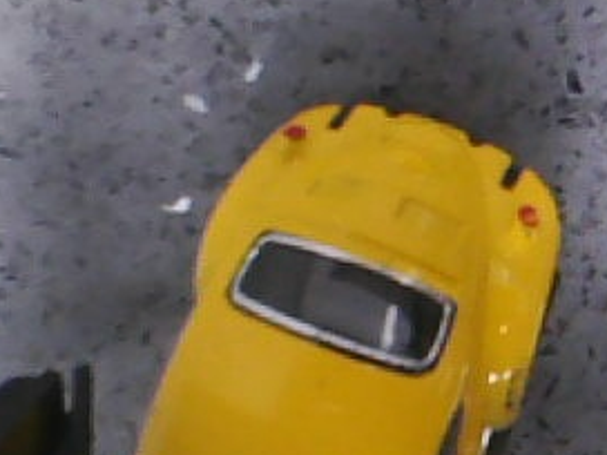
the point at (259, 170) z distance from camera ... 5.2 inches
the point at (50, 5) z distance from camera ... 6.7 inches
the point at (65, 386) z distance from camera ... 6.9 inches
